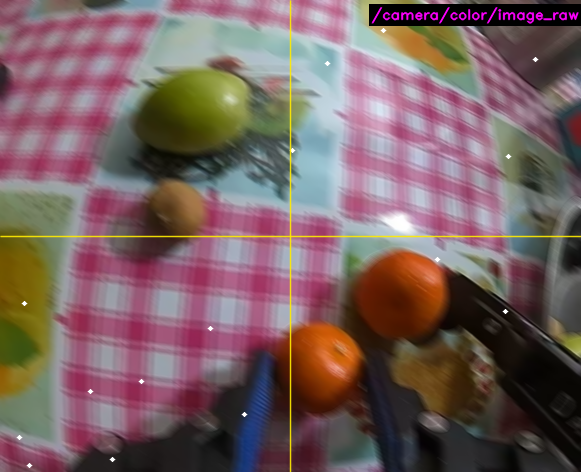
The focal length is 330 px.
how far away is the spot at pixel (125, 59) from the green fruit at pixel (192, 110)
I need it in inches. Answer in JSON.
{"estimate_in": 3.3}
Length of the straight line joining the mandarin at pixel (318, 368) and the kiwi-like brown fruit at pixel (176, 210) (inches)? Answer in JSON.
{"estimate_in": 3.0}
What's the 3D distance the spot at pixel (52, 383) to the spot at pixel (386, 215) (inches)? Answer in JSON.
{"estimate_in": 7.2}
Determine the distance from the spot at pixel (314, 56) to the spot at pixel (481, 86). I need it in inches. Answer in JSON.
{"estimate_in": 5.9}
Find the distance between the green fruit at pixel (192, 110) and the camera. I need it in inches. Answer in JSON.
{"estimate_in": 4.8}
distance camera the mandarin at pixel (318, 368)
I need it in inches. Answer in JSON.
{"estimate_in": 4.1}
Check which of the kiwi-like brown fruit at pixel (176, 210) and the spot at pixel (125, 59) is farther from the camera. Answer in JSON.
{"estimate": "spot at pixel (125, 59)"}
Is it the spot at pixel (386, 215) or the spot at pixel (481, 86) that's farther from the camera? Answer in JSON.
{"estimate": "spot at pixel (481, 86)"}
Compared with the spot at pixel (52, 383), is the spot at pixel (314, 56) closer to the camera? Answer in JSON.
{"estimate": false}
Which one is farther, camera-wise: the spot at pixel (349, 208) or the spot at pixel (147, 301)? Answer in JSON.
{"estimate": "spot at pixel (349, 208)"}
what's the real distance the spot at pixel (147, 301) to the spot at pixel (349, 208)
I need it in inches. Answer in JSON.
{"estimate_in": 4.1}
